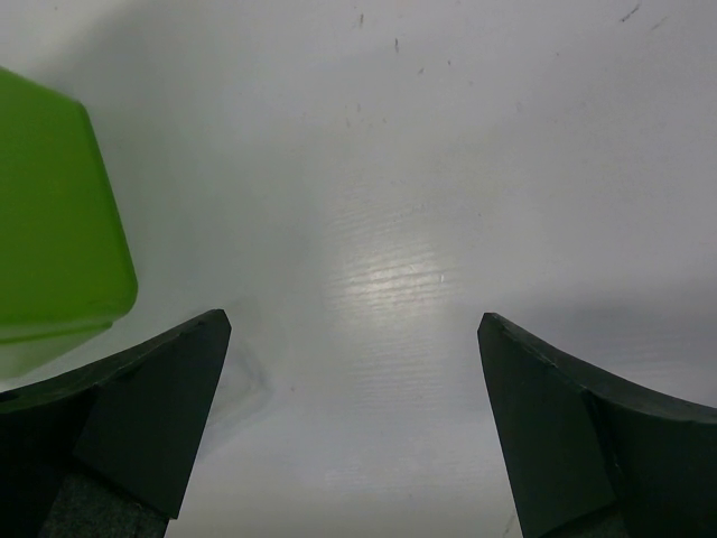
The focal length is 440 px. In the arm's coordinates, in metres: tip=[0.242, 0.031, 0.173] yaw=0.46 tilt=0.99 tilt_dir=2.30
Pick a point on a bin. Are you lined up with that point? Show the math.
Bin: at (56, 224)
Spot straight below the gripper: (449, 309)
Offset right in the picture ≈ -0.295 m
Offset up in the picture ≈ 0.062 m
Picture right, in the arm's axes = (cos(yaw), sin(yaw)) = (cos(0.46), sin(0.46)) = (0.896, 0.444)
Picture up, in the arm's axes = (-sin(yaw), cos(yaw)) = (-0.444, 0.896)
Move = offset right × picture right + offset up × picture up = -0.295 × (0.896, 0.444) + 0.062 × (-0.444, 0.896) = (-0.292, -0.075) m
New position = tip + move = (0.242, 0.031) + (-0.292, -0.075) = (-0.050, -0.044) m
Distance to move = √((-0.292)² + (-0.075)²) = 0.301 m
Lined up (within 0.02 m)? 0.301 ≥ 0.02, so no
